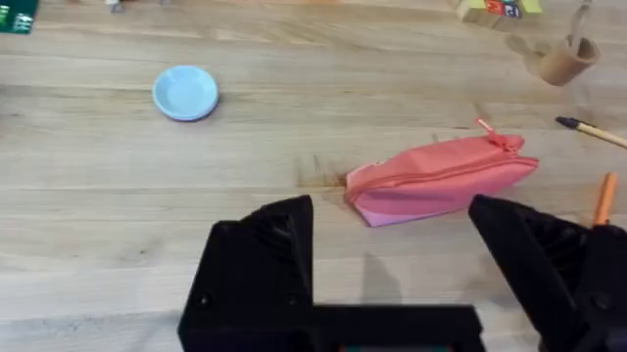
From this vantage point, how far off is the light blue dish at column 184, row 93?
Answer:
Approx. 46.5 cm
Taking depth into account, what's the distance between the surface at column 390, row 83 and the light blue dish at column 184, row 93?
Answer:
Approx. 29.4 cm
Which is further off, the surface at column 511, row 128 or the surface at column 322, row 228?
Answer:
The surface at column 511, row 128
